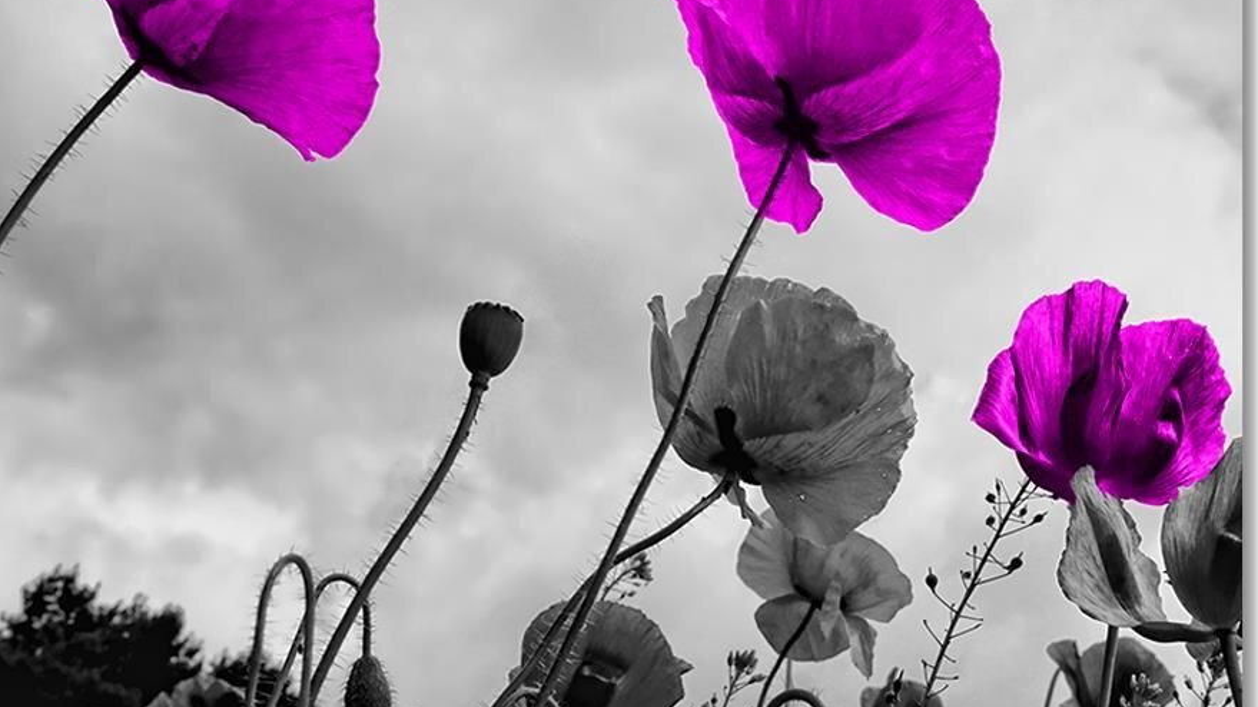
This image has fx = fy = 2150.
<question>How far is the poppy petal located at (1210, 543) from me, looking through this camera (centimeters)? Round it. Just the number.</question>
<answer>38</answer>
